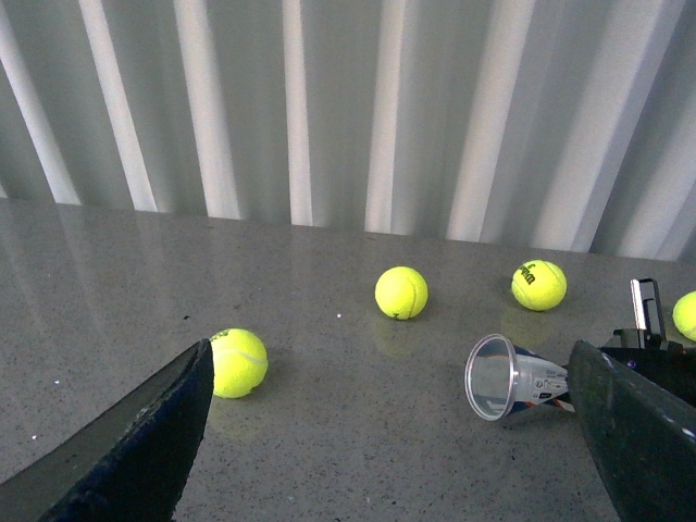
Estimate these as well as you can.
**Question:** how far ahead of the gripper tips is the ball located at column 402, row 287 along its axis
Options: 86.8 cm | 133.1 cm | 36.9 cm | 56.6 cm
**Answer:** 36.9 cm

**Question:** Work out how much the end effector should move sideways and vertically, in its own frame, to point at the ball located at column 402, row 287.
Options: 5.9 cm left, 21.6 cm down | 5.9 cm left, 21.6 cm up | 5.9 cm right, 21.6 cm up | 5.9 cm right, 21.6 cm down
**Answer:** 5.9 cm right, 21.6 cm down

